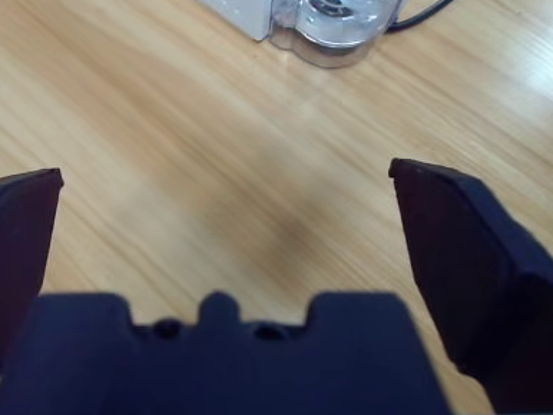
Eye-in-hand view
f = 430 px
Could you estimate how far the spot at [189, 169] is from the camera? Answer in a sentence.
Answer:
The range from the camera to the spot at [189, 169] is 28.7 cm.
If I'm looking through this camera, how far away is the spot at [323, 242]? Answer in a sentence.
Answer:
From the viewpoint of this photo, the spot at [323, 242] is 28.2 cm away.
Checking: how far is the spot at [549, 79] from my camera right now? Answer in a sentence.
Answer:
Judging by eye, the spot at [549, 79] is 32.4 cm from the camera.
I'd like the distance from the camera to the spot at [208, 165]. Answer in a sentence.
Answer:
The depth of the spot at [208, 165] is 28.8 cm.
